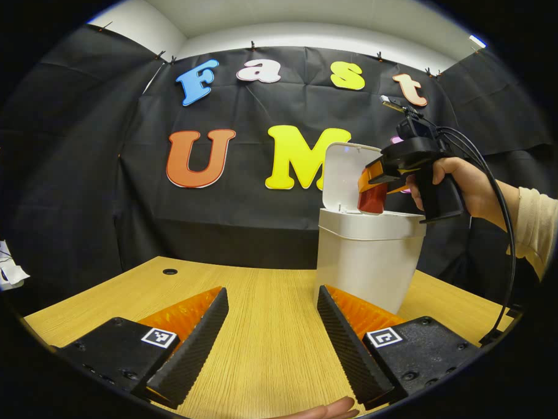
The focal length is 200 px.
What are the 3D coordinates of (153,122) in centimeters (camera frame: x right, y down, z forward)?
(-57.3, -45.3, 68.2)

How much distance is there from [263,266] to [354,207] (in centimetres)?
42.9

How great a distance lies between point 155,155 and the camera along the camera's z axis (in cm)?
68.3

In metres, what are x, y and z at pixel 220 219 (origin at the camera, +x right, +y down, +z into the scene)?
(-0.216, 0.040, 0.704)

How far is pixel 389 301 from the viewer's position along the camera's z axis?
0.299m

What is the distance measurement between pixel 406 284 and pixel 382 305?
0.069 meters

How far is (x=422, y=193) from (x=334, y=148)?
0.264 m

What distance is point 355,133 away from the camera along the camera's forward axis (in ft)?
2.354

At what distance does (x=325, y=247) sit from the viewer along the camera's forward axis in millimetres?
374

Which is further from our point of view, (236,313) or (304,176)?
(304,176)

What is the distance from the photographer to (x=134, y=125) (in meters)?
0.657

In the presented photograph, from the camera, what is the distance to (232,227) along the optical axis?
704 millimetres

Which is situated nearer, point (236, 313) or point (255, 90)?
point (236, 313)

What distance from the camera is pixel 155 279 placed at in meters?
0.480

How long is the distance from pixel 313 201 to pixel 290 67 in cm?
76.7

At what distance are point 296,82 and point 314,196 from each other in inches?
23.83

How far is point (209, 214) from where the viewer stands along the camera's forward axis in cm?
70.3

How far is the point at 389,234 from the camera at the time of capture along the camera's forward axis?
27.8 cm

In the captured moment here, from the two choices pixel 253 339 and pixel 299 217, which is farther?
pixel 299 217

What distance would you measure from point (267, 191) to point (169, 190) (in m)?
0.394

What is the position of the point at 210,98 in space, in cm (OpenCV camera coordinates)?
(-30.7, -57.0, 71.9)
